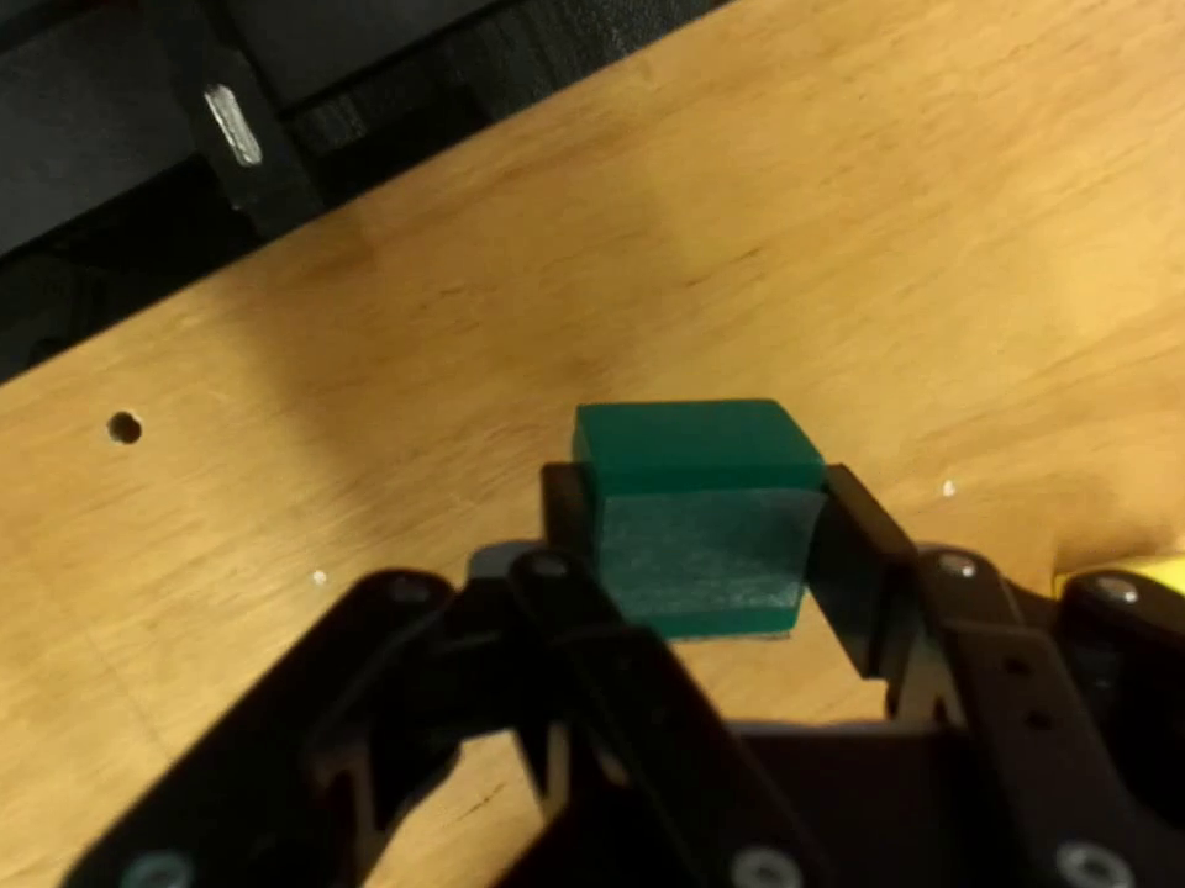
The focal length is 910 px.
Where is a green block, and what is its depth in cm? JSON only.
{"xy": [710, 556], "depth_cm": 15.7}
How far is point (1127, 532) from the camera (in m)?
0.299
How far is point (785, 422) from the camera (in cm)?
17.4
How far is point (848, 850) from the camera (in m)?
0.080
